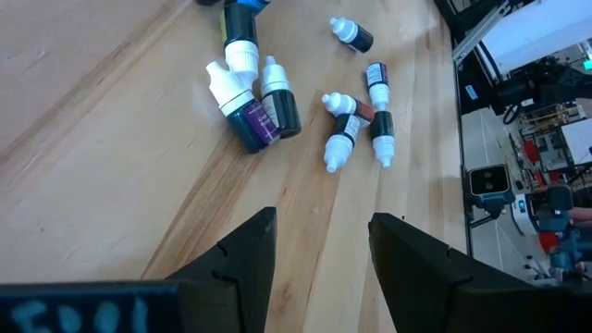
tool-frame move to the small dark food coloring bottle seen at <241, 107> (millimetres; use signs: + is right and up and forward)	(-32, 38, 22)
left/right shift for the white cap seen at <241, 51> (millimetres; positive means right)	-34
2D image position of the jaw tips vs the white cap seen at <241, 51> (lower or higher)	lower
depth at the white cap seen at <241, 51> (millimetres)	126
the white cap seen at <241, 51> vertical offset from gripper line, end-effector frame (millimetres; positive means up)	59
